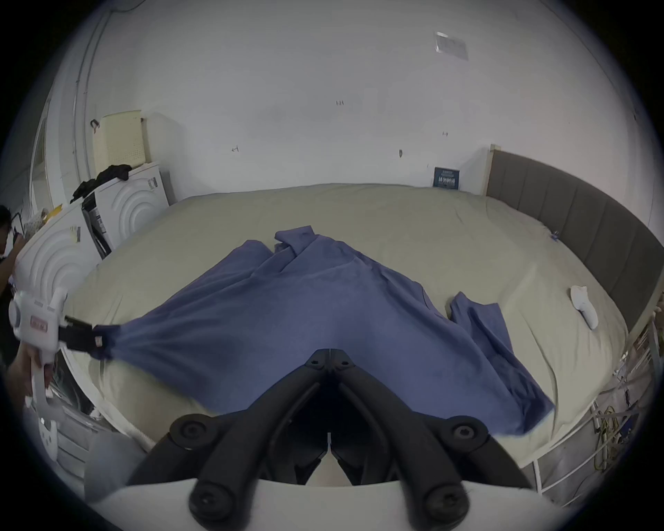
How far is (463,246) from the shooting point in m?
0.434

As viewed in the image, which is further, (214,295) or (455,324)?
(214,295)

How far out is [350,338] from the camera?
25.2 centimetres

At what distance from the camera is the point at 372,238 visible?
477 millimetres

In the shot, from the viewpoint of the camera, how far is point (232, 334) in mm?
246

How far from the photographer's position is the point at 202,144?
934 millimetres

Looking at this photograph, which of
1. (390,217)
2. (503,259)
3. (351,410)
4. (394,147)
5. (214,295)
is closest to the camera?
(351,410)

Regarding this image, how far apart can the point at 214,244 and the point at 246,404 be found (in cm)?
44.9

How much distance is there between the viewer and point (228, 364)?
0.687 feet

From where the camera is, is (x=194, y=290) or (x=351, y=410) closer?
(x=351, y=410)

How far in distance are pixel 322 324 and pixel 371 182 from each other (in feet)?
3.314

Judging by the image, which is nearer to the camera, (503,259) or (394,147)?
(503,259)

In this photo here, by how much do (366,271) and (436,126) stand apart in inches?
42.50

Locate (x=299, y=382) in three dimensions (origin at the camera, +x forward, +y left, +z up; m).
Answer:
(0.074, 0.014, -0.050)

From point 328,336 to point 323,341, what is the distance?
10mm

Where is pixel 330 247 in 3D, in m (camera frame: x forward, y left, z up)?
(0.417, 0.004, 0.040)

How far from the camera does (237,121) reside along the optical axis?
86.8cm

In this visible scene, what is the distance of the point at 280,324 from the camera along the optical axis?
266 mm

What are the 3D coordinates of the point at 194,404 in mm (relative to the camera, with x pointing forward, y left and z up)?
(157, 164, -165)

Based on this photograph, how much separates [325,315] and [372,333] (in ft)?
0.237

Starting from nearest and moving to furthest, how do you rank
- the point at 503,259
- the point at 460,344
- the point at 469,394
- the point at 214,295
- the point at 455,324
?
the point at 469,394, the point at 460,344, the point at 455,324, the point at 214,295, the point at 503,259

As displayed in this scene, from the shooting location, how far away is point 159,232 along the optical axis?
0.623 m

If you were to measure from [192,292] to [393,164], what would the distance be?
111.9 centimetres
